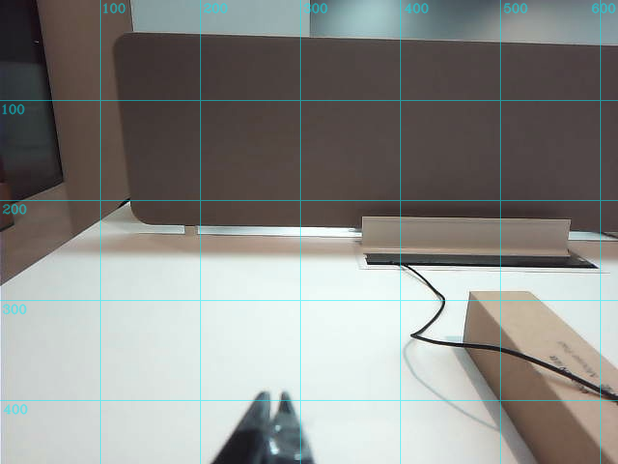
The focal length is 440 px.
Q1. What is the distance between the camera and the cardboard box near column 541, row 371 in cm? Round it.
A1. 34

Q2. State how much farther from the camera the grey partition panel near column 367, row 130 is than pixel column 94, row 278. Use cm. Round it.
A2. 12

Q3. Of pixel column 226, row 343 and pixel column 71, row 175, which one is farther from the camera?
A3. pixel column 71, row 175

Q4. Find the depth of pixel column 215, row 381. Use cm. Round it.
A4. 42

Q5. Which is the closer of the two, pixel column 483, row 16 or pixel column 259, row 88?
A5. pixel column 259, row 88

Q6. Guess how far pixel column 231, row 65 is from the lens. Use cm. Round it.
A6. 72

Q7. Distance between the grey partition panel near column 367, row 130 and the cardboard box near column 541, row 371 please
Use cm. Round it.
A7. 51

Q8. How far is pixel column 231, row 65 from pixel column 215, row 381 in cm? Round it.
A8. 51

